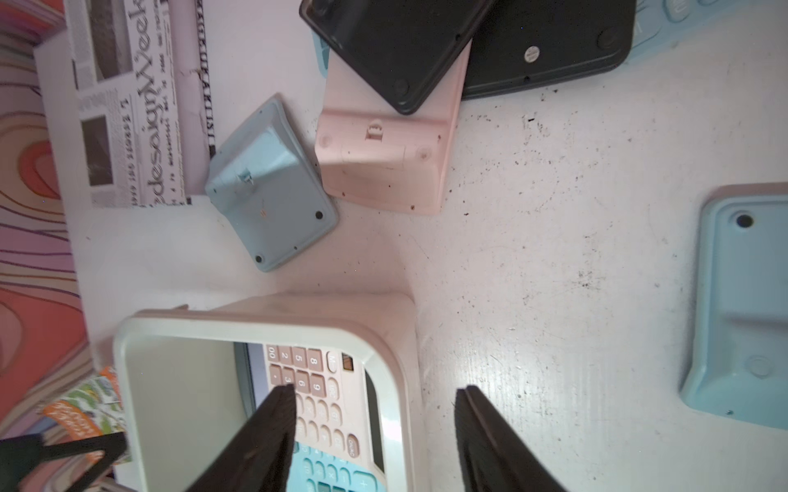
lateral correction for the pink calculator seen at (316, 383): Left
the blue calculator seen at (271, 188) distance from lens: 28.8cm
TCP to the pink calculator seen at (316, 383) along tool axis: 10.0cm
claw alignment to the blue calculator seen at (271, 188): 11.6cm left / 0.9cm up
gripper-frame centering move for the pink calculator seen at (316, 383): 5.6cm left / 11.7cm down
